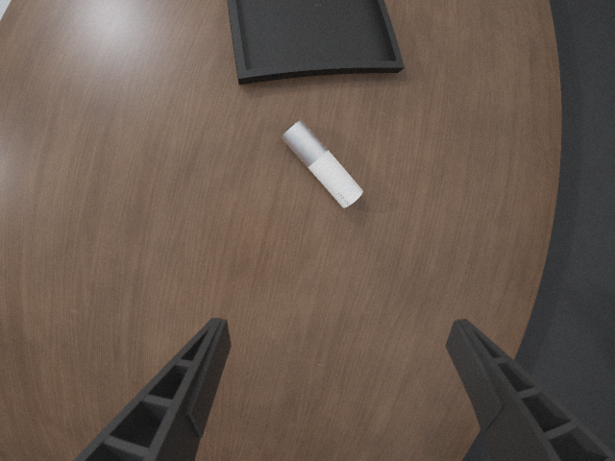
The battery at (322,163) from the spot at (542,10), distance?
A: 43 cm
B: 90 cm
C: 21 cm
D: 10 cm
-> A
camera to the spot at (4,181) distance pls
A: 9 cm
B: 5 cm
C: 15 cm
D: 27 cm
-> C
Figure out whether the spot at (606,390) or the spot at (82,292) is nearer the camera.
A: the spot at (82,292)
B: the spot at (606,390)
-> A
Depth reading at the spot at (593,393)?
A: 47 cm
B: 27 cm
-> B
Can you tell me which is farther away, the battery at (322,163) or the spot at (595,385)?
A: the spot at (595,385)
B: the battery at (322,163)
-> A
